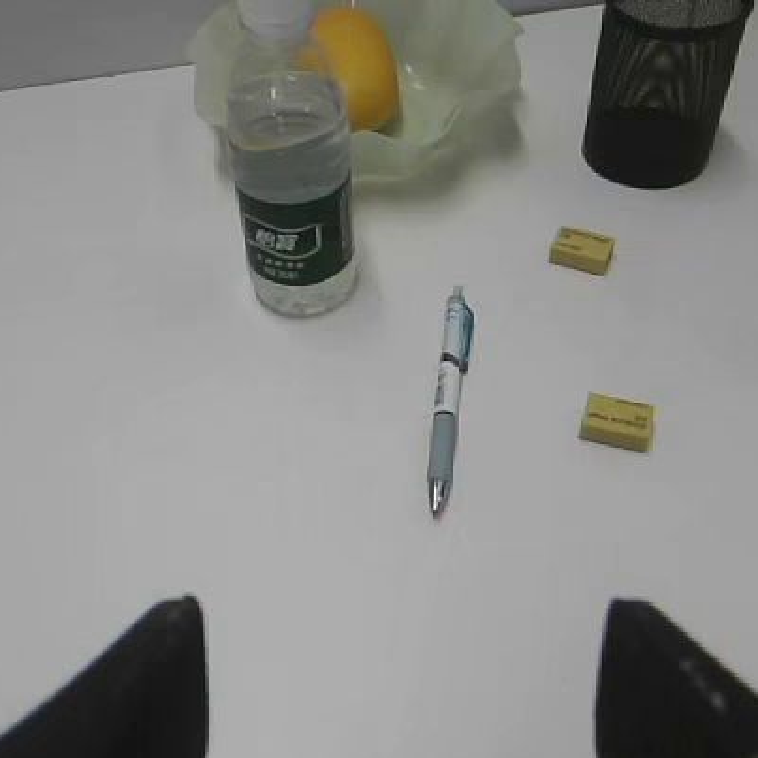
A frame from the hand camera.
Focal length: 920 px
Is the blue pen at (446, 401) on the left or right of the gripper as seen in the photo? Right, I think.
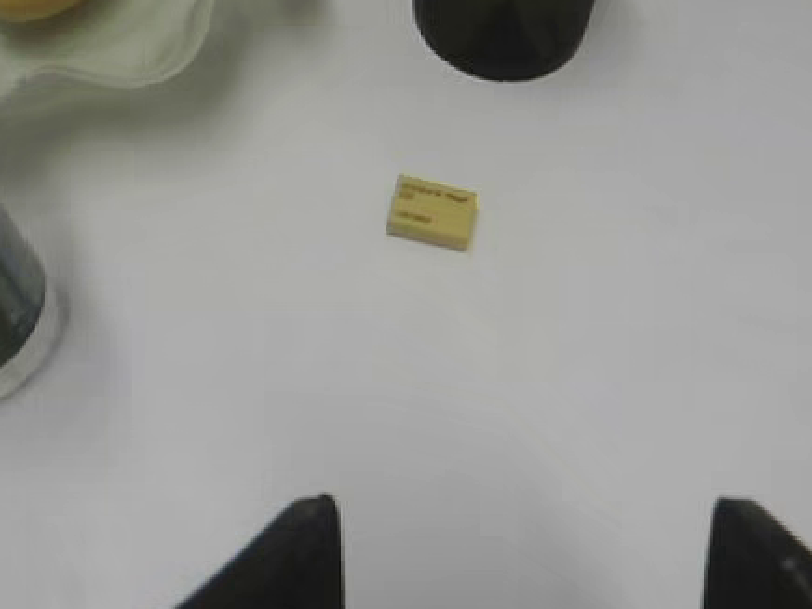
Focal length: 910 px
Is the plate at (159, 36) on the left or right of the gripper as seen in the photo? Left, I think.
